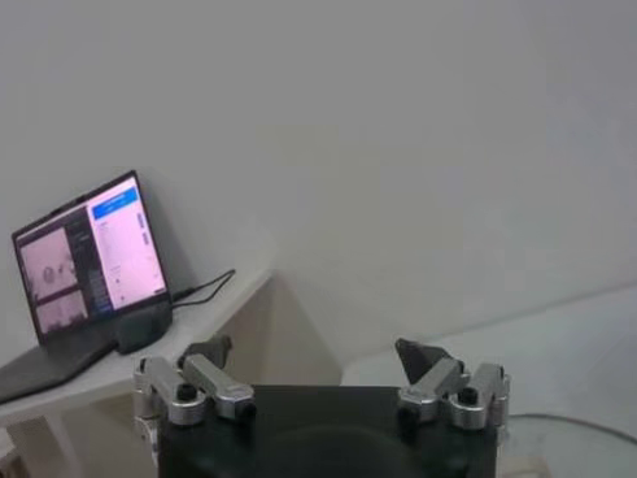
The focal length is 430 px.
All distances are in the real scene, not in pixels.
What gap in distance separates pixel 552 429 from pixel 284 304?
1.483 ft

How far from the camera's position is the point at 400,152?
65.3 centimetres

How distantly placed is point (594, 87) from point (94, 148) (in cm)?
81.6

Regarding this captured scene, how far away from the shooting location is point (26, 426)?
2.438 feet

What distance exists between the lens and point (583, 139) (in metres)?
0.589

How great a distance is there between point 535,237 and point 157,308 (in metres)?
0.558

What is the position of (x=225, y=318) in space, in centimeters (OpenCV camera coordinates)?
(-12.5, 10.6, 56.4)

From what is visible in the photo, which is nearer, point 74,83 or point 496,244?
point 496,244

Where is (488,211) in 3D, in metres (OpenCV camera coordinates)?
(0.250, -0.041, 0.641)

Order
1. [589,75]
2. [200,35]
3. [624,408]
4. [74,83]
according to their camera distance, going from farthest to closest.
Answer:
[74,83], [200,35], [589,75], [624,408]

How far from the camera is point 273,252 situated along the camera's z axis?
74.6 cm

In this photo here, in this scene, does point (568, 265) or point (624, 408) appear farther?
point (568, 265)

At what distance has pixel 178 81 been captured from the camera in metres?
0.714

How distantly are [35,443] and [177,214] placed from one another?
0.490m

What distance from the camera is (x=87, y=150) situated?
79.0cm

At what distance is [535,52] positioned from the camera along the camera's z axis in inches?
22.80

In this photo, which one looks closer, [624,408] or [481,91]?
[624,408]

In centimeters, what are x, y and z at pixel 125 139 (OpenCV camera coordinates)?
(-35.5, -18.2, 76.6)

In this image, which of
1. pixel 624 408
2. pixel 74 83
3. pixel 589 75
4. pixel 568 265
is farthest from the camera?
pixel 74 83

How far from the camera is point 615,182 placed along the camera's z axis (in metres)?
0.591

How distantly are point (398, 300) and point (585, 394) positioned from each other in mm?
299

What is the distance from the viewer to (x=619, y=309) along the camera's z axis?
1.868ft

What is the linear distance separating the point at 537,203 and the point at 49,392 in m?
0.694
